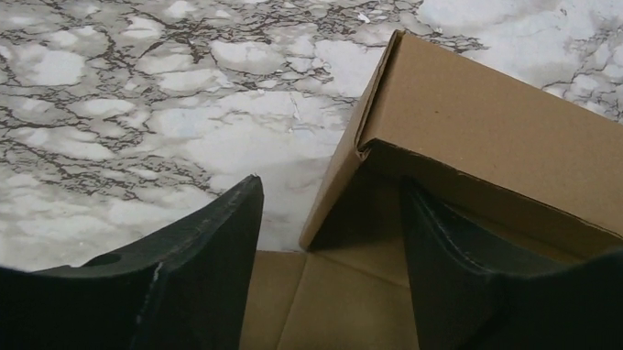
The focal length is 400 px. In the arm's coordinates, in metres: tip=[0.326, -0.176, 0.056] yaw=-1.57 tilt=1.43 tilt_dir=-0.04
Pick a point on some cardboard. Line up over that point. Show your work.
Cardboard: at (578, 187)
Going straight down, the gripper lands at: (329, 184)
Offset right in the picture ≈ 0.060 m
Offset up in the picture ≈ -0.016 m
Picture right, in the arm's axes = (cos(yaw), sin(yaw)) = (cos(-1.57), sin(-1.57)) = (0.001, -1.000)
Picture up, in the arm's axes = (-sin(yaw), cos(yaw)) = (1.000, 0.001)
Move = offset right · picture right + offset up · picture up = 0.060 · (0.001, -1.000) + (-0.016) · (1.000, 0.001) = (-0.016, -0.060) m
Goal = tip + move = (0.326, -0.176) + (-0.016, -0.060) = (0.310, -0.236) m
Length of the move = √((-0.016)² + (-0.060)²) = 0.062 m
Already lined up (within 0.02 m)? 0.062 ≥ 0.02, so no
